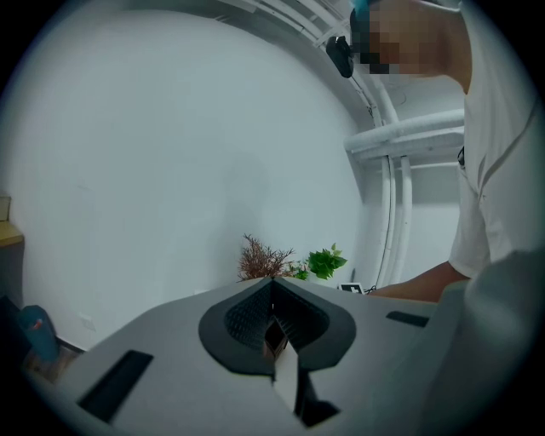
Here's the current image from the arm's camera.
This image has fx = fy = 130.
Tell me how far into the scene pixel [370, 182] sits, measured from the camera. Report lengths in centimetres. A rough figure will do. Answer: 130
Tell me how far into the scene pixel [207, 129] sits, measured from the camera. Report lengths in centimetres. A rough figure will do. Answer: 47
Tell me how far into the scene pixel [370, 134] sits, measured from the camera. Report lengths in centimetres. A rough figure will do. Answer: 86
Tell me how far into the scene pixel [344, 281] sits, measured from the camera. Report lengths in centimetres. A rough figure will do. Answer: 116
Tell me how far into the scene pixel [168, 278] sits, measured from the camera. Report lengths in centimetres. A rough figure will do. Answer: 41
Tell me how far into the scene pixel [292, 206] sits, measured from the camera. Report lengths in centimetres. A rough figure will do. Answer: 73
